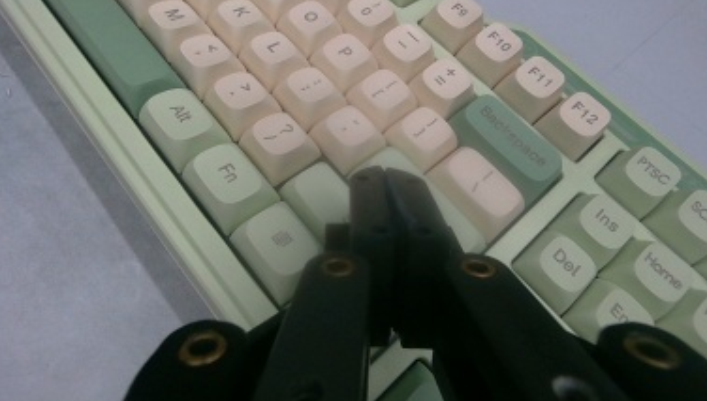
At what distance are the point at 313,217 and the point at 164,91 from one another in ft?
0.193

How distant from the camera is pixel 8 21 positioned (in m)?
0.139

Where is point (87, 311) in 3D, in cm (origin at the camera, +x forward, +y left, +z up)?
(11.1, 7.3, -3.0)

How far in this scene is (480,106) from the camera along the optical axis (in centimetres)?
12.9

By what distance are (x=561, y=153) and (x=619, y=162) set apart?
18mm

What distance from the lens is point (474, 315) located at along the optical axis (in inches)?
2.41

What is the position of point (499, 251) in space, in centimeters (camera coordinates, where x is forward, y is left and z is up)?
(11.7, -4.2, -1.4)

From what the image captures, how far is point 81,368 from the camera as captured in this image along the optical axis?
0.345ft

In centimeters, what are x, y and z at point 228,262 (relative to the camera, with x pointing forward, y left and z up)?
(10.4, 3.2, -1.6)

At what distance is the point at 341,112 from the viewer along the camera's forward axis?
0.123m

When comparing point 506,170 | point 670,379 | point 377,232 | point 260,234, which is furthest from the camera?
point 506,170

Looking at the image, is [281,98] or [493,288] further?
[281,98]

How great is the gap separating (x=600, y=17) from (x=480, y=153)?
17.8cm

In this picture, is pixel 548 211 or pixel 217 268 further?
pixel 548 211

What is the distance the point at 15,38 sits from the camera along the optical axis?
0.148 m

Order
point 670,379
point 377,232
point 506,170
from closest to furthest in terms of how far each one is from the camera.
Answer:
1. point 670,379
2. point 377,232
3. point 506,170

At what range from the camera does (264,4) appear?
0.142 metres

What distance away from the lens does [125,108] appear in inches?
4.78

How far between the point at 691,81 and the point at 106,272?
0.292m

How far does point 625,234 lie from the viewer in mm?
117

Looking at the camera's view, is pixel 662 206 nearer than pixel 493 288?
No

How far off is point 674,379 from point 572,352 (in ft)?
0.044

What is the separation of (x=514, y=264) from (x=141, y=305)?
0.348ft
